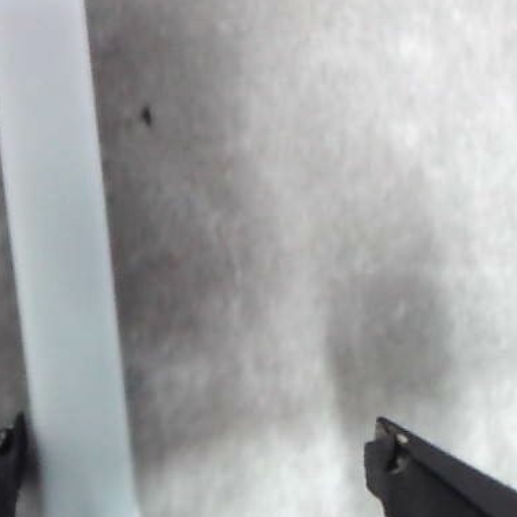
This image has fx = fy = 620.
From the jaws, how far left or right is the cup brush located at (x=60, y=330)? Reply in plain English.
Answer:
Maybe 28 millimeters left.
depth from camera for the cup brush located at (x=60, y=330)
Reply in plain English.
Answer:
About 125 millimeters.
